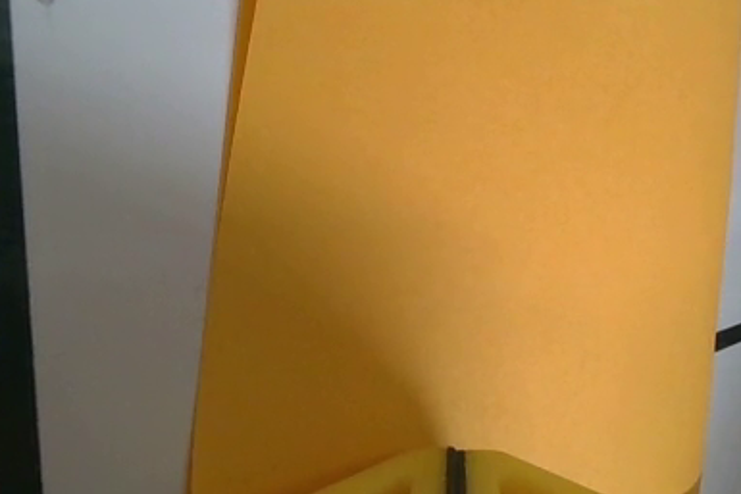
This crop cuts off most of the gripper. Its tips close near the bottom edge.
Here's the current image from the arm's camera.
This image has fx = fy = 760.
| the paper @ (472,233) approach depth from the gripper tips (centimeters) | 2.4 |
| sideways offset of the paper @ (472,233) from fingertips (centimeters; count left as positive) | -0.2 |
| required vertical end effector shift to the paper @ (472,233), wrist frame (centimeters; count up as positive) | +2.3 |
